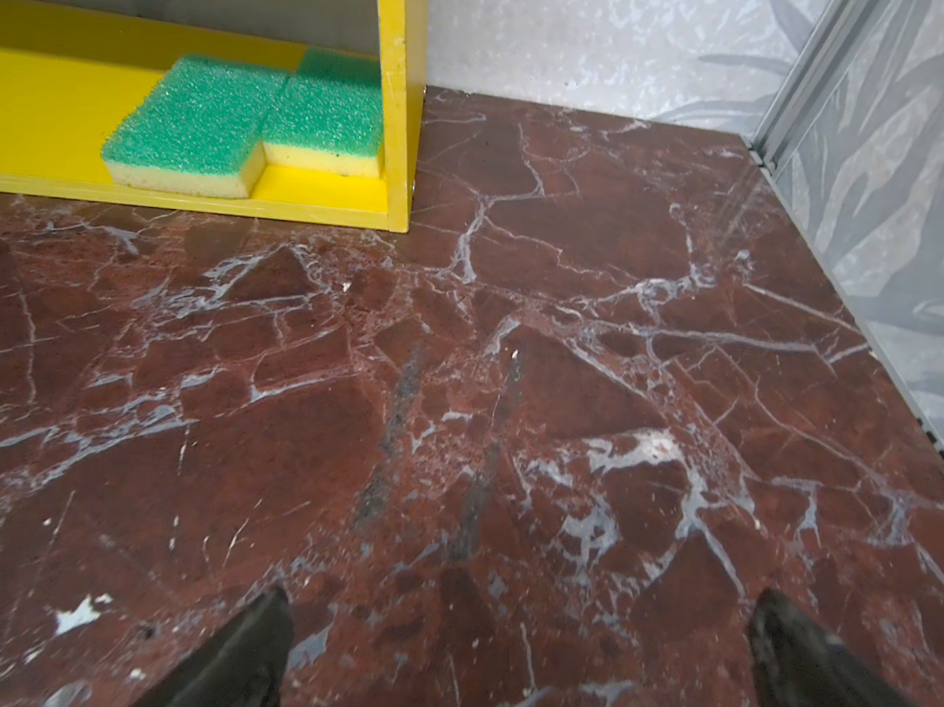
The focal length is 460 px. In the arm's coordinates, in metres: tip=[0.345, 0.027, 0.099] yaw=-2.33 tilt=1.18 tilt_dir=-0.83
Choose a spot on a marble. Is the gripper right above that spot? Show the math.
Marble: at (552, 419)
Where the gripper would land: (474, 678)
Offset right in the picture ~ 0.032 m
Offset up in the picture ~ 0.105 m
Picture right, in the arm's axes = (cos(yaw), sin(yaw)) = (cos(-2.33), sin(-2.33)) = (-0.688, -0.725)
Picture up, in the arm's axes = (-sin(yaw), cos(yaw)) = (0.725, -0.688)
Move = offset right * picture right + offset up * picture up = 0.032 * (-0.688, -0.725) + 0.105 * (0.725, -0.688) = (0.054, -0.095) m
Target = tip + move = (0.345, 0.027) + (0.054, -0.095) = (0.399, -0.068) m
Length of the move = sqrt(0.054**2 + (-0.095)**2) = 0.109 m
Lined up (within 0.02 m)? 0.109 >= 0.02, so no
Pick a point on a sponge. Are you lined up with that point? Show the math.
Sponge: at (186, 146)
Where the gripper would land: (474, 678)
Offset right in the picture ~ -0.183 m
Offset up in the picture ~ 0.225 m
Picture right, in the arm's axes = (cos(yaw), sin(yaw)) = (cos(-2.33), sin(-2.33)) = (-0.688, -0.725)
Picture up, in the arm's axes = (-sin(yaw), cos(yaw)) = (0.725, -0.688)
Move = offset right * picture right + offset up * picture up = -0.183 * (-0.688, -0.725) + 0.225 * (0.725, -0.688) = (0.289, -0.022) m
Target = tip + move = (0.345, 0.027) + (0.289, -0.022) = (0.634, 0.005) m
Length of the move = sqrt(0.289**2 + (-0.022)**2) = 0.290 m
Lined up (within 0.02 m)? 0.290 >= 0.02, so no
